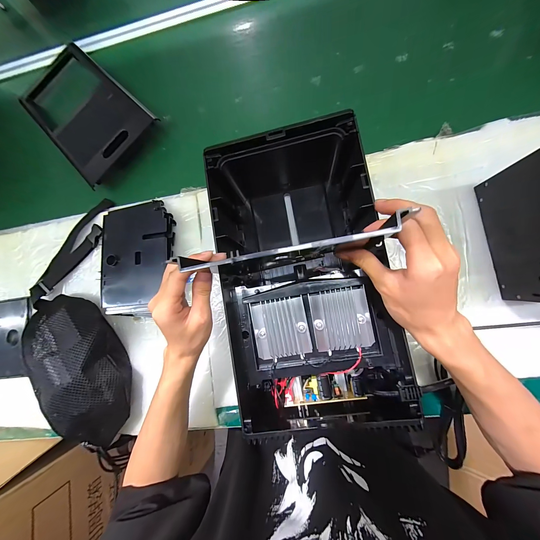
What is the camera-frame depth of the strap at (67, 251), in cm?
46.0
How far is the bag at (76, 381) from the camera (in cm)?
39.0
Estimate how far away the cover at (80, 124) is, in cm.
49.0
